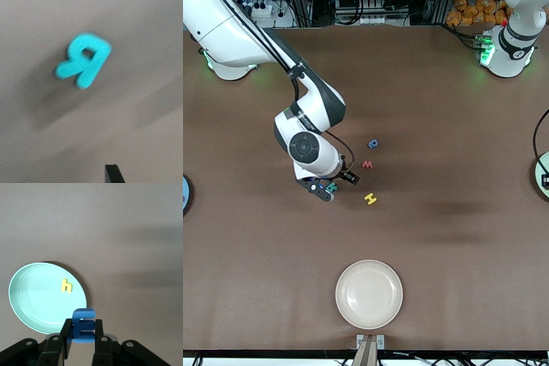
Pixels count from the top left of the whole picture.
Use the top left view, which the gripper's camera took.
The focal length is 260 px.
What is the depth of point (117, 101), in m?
0.192
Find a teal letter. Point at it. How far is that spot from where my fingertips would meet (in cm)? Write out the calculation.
Where the fingertips would meet: pixel (44, 173), depth ~ 16.4 cm
Teal letter: pixel (84, 61), depth ~ 17.3 cm
Forward = object depth - fingertip depth = 17.3 - 16.4 = 0.9 cm
Right of the fingertips ~ 2.6 cm
Down from the fingertips ~ -7.1 cm
Straight-line distance = sqrt(forward**2 + right**2 + down**2) = sqrt(0.9**2 + 2.6**2 + (-7.1)**2) = 7.6 cm
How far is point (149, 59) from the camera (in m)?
0.180
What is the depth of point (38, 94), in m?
0.189
